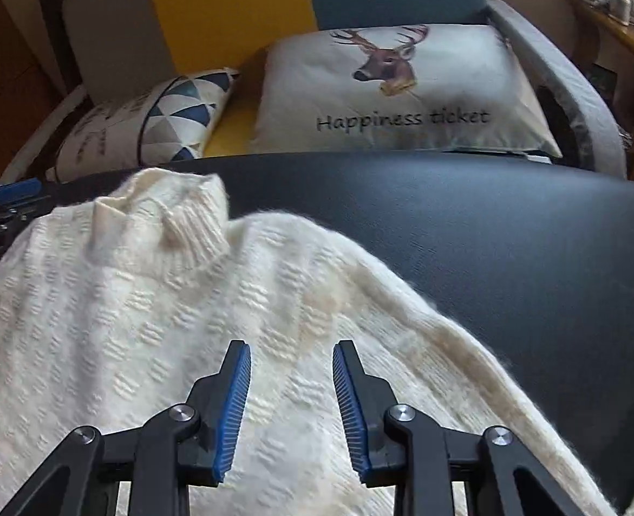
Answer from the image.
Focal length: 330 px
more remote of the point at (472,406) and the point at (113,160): point at (113,160)
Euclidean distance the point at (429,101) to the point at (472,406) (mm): 447
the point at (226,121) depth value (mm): 657
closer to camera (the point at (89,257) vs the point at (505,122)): point at (89,257)
